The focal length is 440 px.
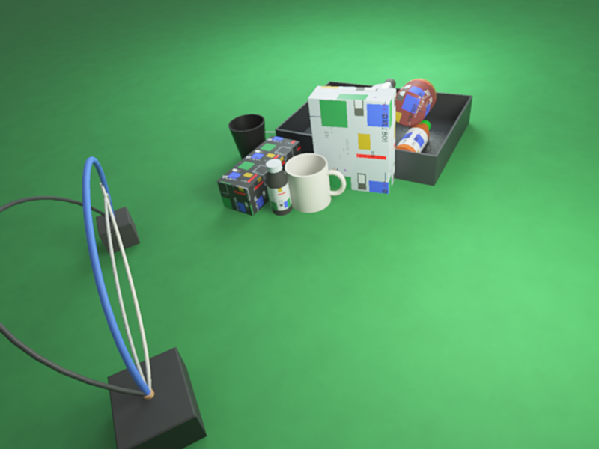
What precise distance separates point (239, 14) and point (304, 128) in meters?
1.364

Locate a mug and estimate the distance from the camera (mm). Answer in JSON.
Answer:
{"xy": [313, 186], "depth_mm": 905}

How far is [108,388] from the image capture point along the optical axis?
0.545 m

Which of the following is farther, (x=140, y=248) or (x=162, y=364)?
(x=140, y=248)

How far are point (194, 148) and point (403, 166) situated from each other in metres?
0.586

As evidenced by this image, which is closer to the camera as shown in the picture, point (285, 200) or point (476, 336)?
point (476, 336)

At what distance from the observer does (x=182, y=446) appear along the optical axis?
58.7 centimetres

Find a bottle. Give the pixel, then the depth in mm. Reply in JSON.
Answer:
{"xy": [415, 138], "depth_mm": 1023}

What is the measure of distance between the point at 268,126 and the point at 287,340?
743 mm

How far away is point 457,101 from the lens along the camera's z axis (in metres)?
1.128

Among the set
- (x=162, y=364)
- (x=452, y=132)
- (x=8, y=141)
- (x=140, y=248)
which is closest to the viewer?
(x=162, y=364)

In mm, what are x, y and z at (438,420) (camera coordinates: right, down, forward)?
(182, 256, 579)

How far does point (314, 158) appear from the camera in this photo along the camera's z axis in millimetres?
955

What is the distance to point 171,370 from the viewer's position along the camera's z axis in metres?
0.619

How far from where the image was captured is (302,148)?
108.7 centimetres

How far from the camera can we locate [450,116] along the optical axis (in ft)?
3.809

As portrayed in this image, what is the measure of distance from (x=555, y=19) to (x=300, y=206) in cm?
139.0

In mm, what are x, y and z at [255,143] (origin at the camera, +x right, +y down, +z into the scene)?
(-107, -199, 1085)

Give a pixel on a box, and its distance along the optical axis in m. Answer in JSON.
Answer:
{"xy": [251, 175], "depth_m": 0.953}

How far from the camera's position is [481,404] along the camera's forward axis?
1.928 feet
